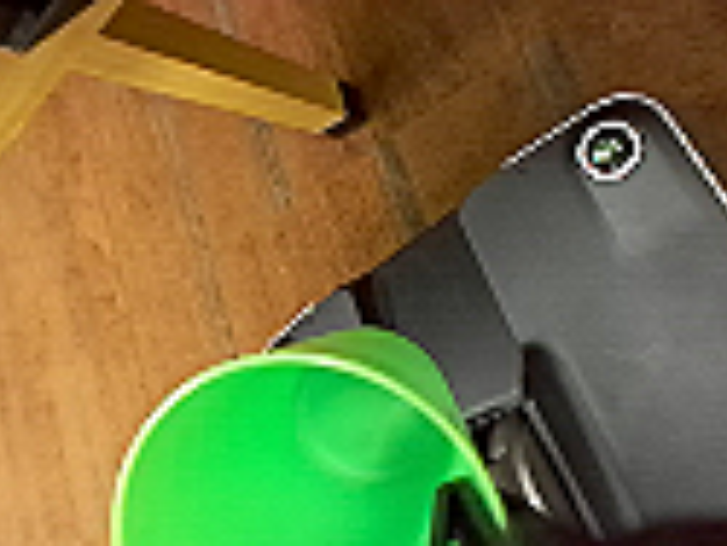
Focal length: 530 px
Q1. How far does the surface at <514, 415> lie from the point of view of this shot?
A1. That's 0.49 meters.

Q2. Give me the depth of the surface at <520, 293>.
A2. Maybe 0.53 meters.

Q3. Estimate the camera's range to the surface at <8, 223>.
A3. Looks like 2.12 meters.

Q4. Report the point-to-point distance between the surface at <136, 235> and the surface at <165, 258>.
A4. It's about 0.16 meters.

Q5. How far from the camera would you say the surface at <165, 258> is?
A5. 1.46 meters or so.

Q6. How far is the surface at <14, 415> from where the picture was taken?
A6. Its depth is about 2.22 meters.

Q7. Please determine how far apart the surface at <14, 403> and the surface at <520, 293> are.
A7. About 2.35 meters apart.

